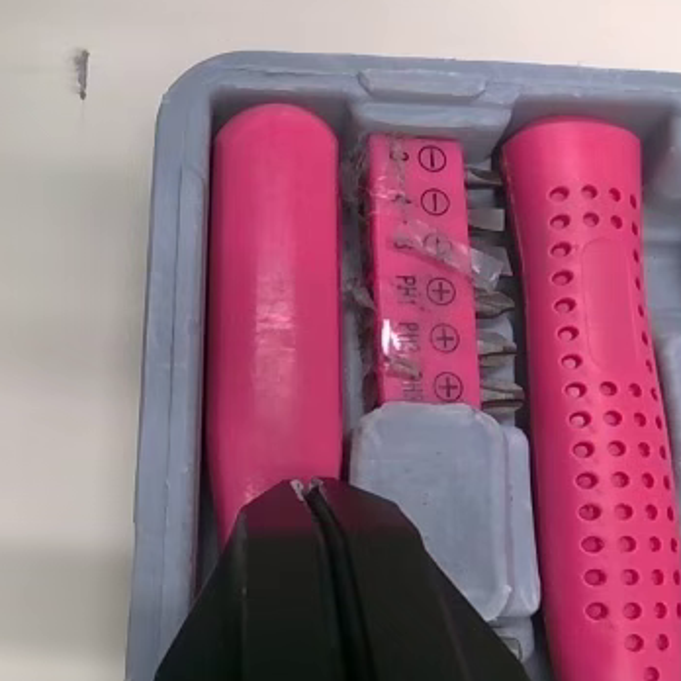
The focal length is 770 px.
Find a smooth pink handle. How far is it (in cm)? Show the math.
Position in the image: (607, 517)
Edges: (536, 452), (668, 440)
Size in the image = √((668 - 536)² + (452 - 440)²) = 133 px
Real size ≈ 2.0 cm
Depth = focal length × real size / size in the image = 770 × 2.0 / 133 = 11.6 cm
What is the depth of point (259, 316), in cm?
10.9
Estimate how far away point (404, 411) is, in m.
0.111
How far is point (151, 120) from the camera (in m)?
0.143
